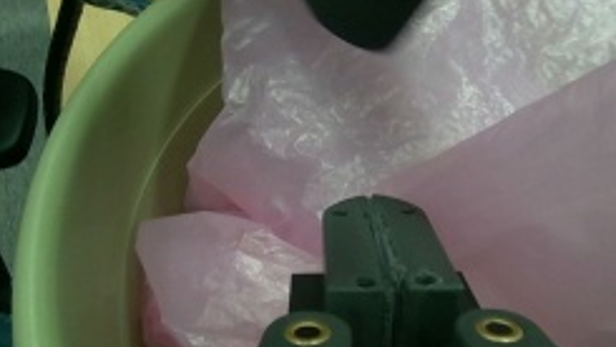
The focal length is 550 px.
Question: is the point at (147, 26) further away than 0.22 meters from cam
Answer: Nope

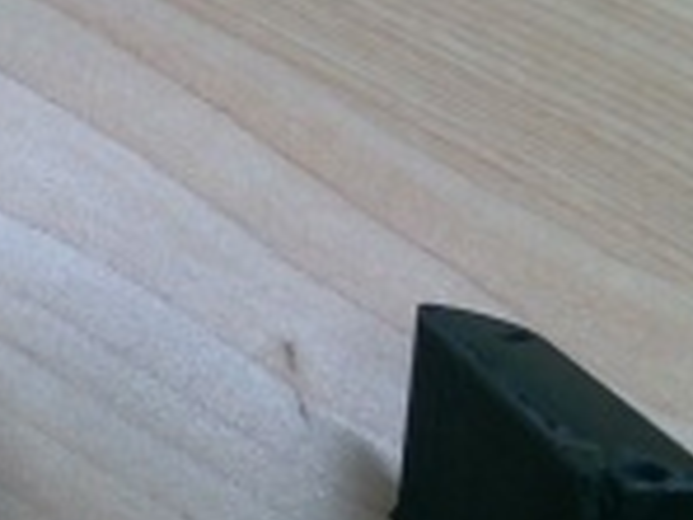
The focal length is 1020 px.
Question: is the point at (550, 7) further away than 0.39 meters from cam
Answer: Nope

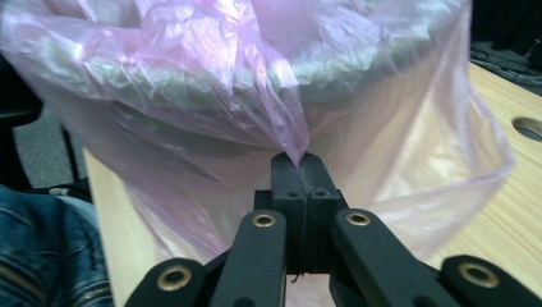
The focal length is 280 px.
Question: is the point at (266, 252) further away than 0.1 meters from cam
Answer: Nope

